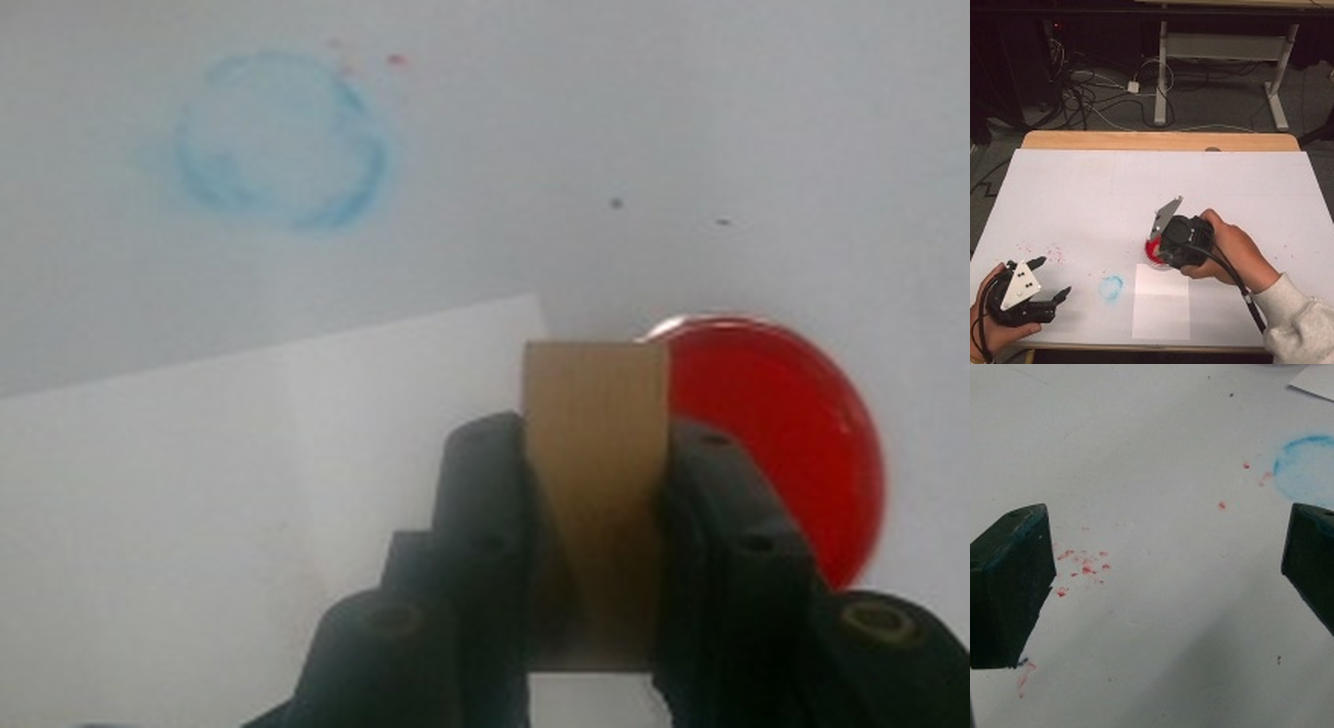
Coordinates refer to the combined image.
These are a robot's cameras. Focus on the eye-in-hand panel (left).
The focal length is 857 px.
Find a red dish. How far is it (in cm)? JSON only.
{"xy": [795, 454], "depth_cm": 20.5}
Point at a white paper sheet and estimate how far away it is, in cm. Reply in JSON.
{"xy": [179, 506], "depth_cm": 19.1}
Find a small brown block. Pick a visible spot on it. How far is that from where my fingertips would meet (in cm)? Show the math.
Where the fingertips would meet: at (584, 513), depth ≈ 11.2 cm
Small brown block: at (594, 466), depth ≈ 9.1 cm
Forward = object depth - fingertip depth = 9.1 - 11.2 = -2.1 cm
Right of the fingertips ≈ -0.1 cm
Down from the fingertips ≈ -0.6 cm
Total distance = sqrt(forward^2 + right^2 + down^2) = sqrt((-2.1)^2 + (-0.1)^2 + (-0.6)^2) = 2.2 cm
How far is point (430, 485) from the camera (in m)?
0.201
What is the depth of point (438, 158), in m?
0.212
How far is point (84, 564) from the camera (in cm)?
18.6
